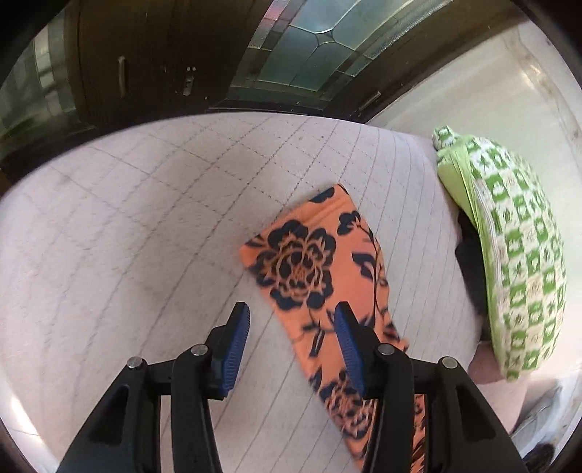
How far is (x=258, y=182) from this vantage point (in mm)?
175

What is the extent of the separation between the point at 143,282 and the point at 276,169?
139mm

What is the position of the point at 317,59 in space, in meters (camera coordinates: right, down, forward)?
(0.074, -0.513, 0.435)

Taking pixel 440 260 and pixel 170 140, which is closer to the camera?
pixel 170 140

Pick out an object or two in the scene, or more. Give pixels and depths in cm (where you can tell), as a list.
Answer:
- bed (127,237): 12.1 cm
- dark wooden door (146,66)
- glass panel (313,47)
- garment (309,262): 17.0 cm
- green-and-white patterned pillow (509,255)

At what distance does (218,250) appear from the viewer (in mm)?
148

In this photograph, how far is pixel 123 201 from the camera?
0.123 m

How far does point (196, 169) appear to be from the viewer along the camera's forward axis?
0.154 meters

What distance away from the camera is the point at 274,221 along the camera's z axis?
0.172m

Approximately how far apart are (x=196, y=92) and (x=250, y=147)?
43.6 cm

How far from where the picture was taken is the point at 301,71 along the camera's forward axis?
47.2cm

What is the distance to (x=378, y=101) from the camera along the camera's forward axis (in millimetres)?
646

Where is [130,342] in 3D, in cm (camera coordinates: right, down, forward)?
(-10.2, 5.9, 10.6)

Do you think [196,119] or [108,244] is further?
[196,119]

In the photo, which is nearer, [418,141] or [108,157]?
[108,157]

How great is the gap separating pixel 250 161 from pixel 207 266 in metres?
0.096

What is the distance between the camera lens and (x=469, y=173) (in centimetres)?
25.9

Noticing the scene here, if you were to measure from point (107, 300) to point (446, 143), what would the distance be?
1.801ft
